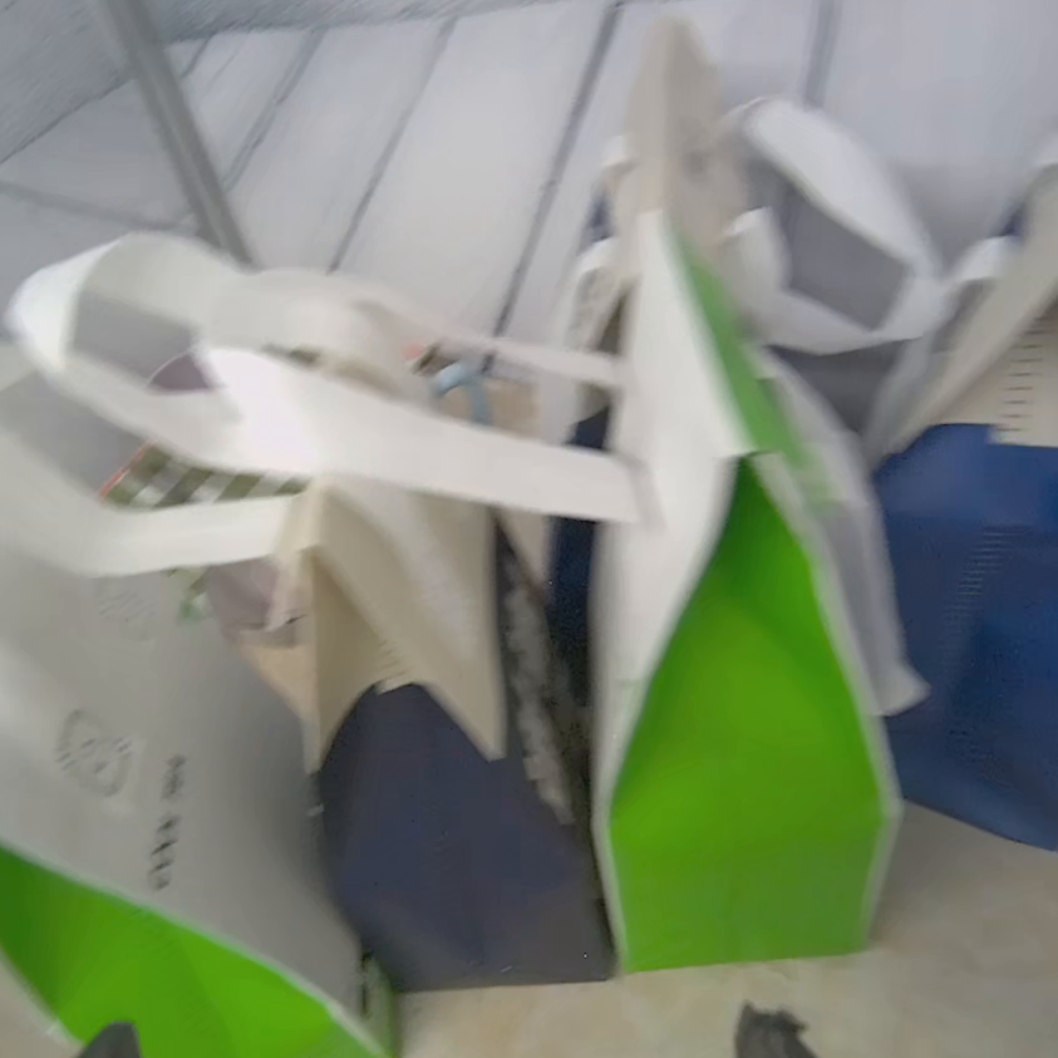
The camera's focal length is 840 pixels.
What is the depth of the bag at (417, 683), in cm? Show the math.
True size ≈ 30.1 cm
Endpoints: (166, 236), (584, 979)
Size in pixels = √((584 - 166)² + (979 - 236)²) = 853 px
Depth = focal length · true size / size in pixels = 840 · 30.1 / 853 = 29.6 cm
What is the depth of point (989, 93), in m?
0.40
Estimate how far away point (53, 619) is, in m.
0.25
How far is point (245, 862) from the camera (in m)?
0.29
